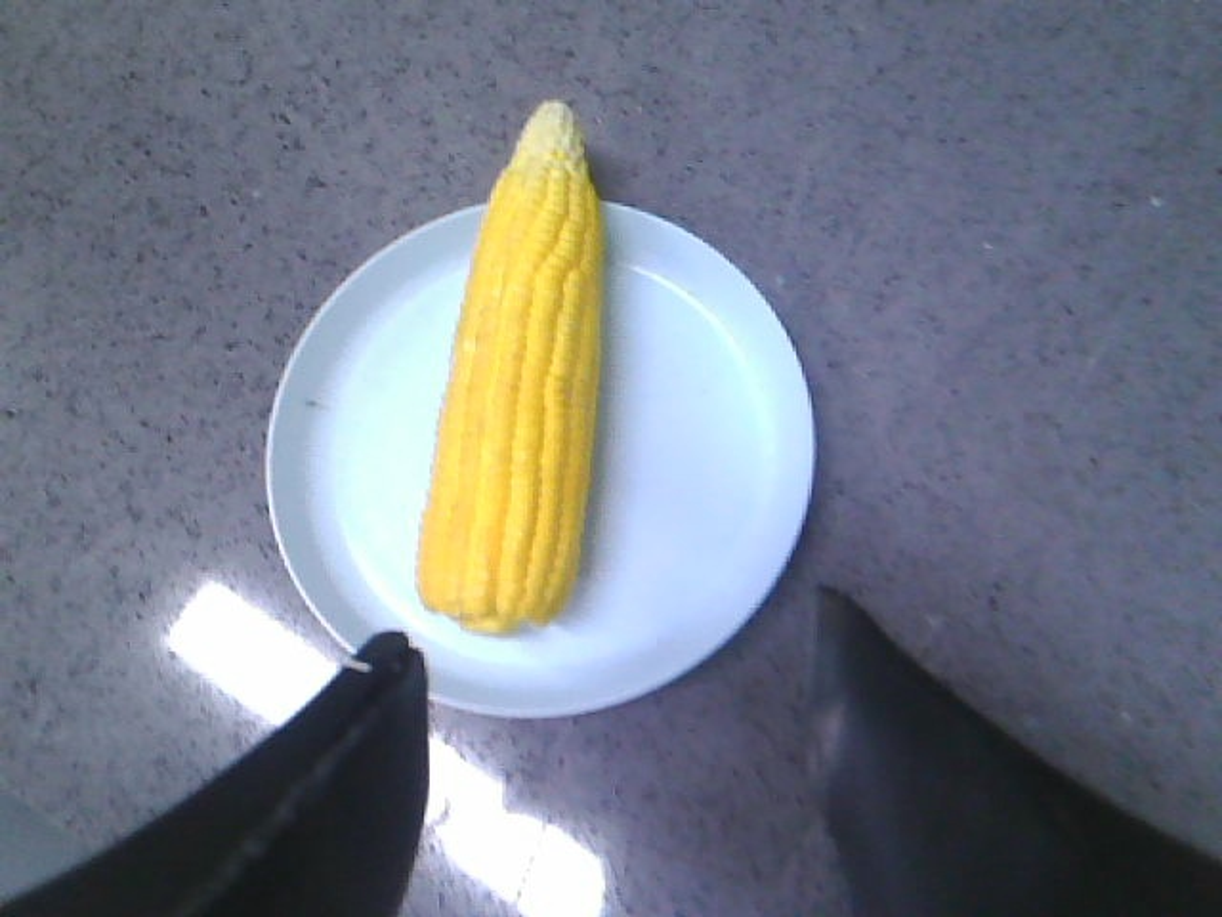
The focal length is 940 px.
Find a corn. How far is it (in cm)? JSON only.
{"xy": [503, 526], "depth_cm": 28.5}
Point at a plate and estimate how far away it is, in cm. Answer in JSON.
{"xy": [707, 421], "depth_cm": 33.5}
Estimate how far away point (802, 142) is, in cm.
36.9
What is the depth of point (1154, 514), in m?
0.326
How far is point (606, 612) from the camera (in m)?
0.317
